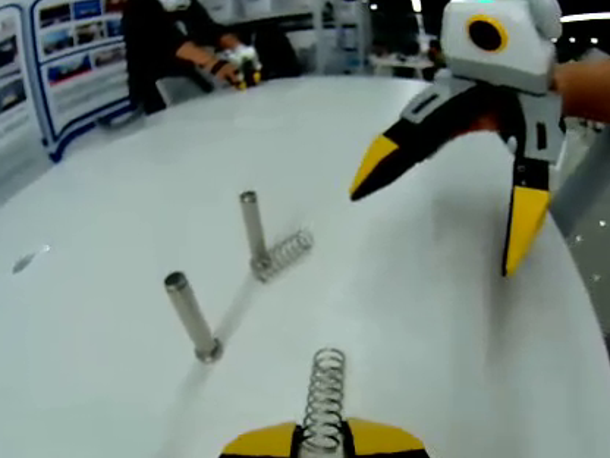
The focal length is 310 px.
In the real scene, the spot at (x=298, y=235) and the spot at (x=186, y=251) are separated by 0.099 m, point to point.
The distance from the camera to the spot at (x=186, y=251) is 0.256 m.
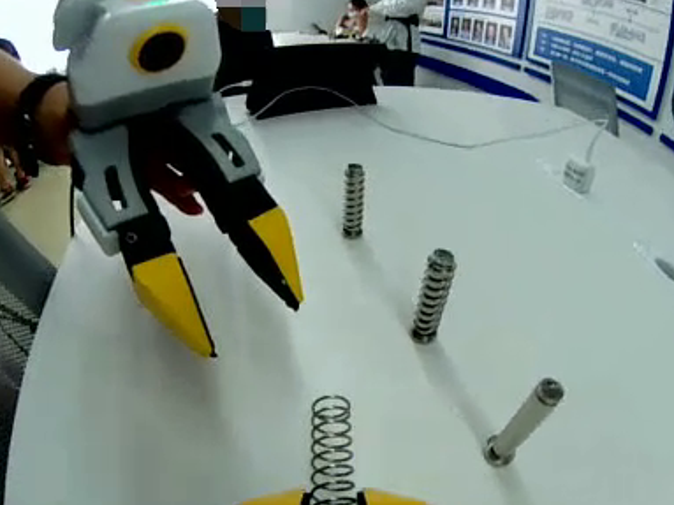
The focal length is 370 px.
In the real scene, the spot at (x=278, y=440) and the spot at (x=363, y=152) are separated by 0.359 m, point to point.
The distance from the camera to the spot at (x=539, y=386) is 0.119 m.
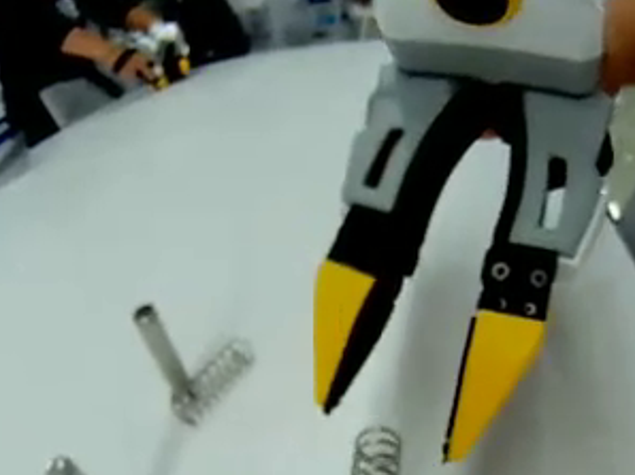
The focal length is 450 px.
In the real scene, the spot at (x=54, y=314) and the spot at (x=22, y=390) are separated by 0.081 m, point to point.
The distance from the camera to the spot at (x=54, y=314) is 0.315 m.
